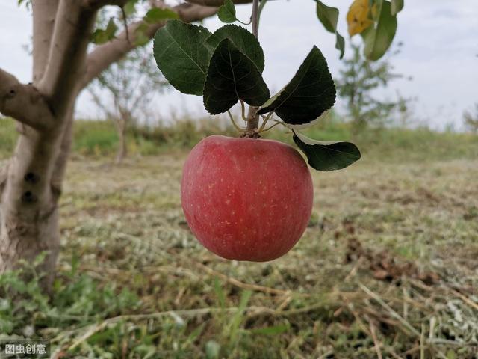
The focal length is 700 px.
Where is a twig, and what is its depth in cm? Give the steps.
Position in the image: (241, 283)
Endpoints: (181, 256), (289, 295)
Apparent size = √((289 − 181)² + (295 − 256)²) = 115 px
True size ≈ 19.3 cm
Depth = focal length × true size / apparent size = 700 × 19.3 / 115 = 117.5 cm
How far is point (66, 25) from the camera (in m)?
0.87
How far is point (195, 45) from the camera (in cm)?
57.9
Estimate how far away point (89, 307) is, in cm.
106.1
